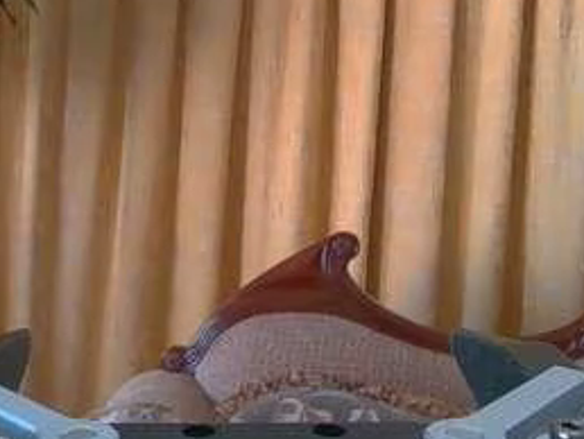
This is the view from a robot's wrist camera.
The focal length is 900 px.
The spot at pixel (297, 288) or the spot at pixel (451, 150), farther from camera? Answer: It would be the spot at pixel (451, 150).
At what distance from the camera does the spot at pixel (114, 26) appear? Report lengths in meters. A rough figure will do. Answer: 2.3 m, roughly.
Can you tell if the spot at pixel (338, 114) is more than 3.3 m away from the camera? Return a boolean. Answer: False
Could you estimate how far the spot at pixel (580, 84) is from the camera? Report lengths in meters. A rough figure will do. Answer: I'd estimate 2.2 m.
What's the camera's distance to the spot at pixel (195, 155)? Report lengths in meters. A rough figure will do. Answer: Estimated at 2.3 m.
depth from camera for the spot at pixel (121, 112)
Report lengths in meters. A rough figure will do. Answer: The camera is 2.3 m from the spot at pixel (121, 112).
